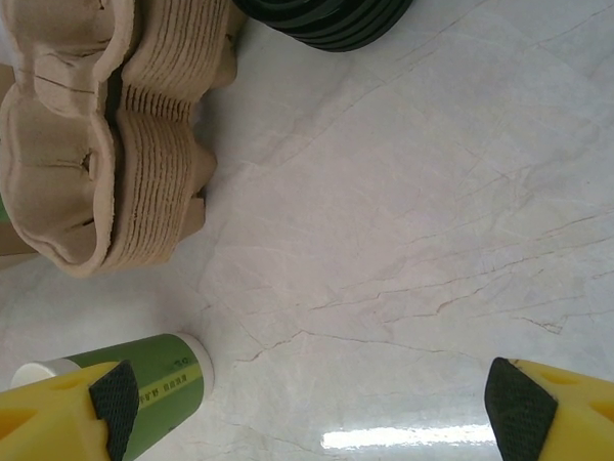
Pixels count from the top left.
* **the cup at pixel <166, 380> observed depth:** 26.9 centimeters
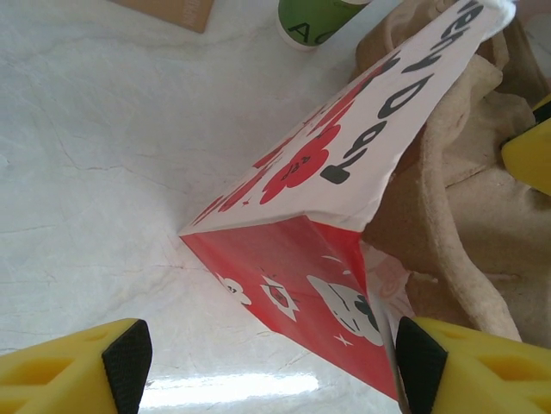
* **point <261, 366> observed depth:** 31.7 centimeters
